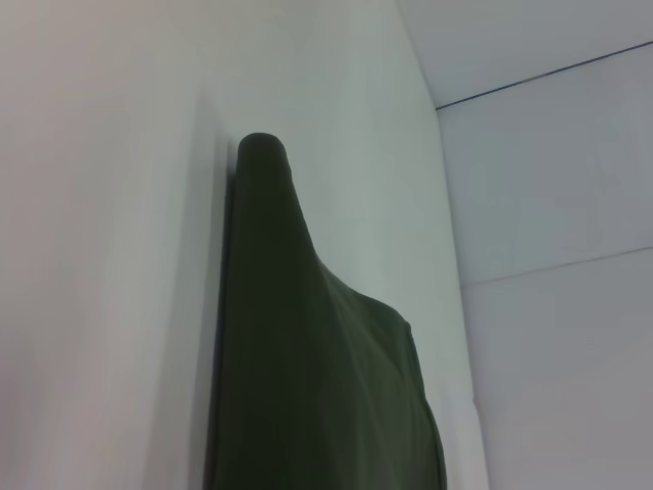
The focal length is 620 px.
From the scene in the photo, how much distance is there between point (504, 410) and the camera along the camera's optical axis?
88.0 centimetres

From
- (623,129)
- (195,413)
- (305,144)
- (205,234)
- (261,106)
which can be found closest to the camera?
(195,413)

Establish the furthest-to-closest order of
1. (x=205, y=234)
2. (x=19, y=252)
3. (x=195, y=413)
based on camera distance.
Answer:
1. (x=205, y=234)
2. (x=195, y=413)
3. (x=19, y=252)

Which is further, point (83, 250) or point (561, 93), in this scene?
point (561, 93)

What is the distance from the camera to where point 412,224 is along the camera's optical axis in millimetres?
755

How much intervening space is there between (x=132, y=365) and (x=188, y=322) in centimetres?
4.2

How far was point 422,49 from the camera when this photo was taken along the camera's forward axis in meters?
1.062

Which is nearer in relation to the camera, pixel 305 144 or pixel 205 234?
pixel 205 234

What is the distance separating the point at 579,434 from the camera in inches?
32.25

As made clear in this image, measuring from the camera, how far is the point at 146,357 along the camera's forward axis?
0.227m

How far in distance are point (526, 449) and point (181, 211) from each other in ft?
2.371

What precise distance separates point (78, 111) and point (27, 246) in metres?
0.060

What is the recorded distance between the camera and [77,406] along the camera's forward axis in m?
0.191

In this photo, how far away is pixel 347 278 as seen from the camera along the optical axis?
46.7 cm

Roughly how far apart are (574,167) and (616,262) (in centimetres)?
18.2

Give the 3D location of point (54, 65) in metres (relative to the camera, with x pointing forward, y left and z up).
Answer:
(0.218, 0.092, 0.064)

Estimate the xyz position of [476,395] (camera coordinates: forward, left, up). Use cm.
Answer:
(90.8, -22.9, -21.3)

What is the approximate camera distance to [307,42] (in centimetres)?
50.9

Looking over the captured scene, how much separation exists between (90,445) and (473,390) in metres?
0.793

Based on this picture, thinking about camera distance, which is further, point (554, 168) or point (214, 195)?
point (554, 168)

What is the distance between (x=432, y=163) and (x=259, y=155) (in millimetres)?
718

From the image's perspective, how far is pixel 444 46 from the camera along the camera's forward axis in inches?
41.64

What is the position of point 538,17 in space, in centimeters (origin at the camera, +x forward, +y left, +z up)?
(101.6, -35.4, 37.5)
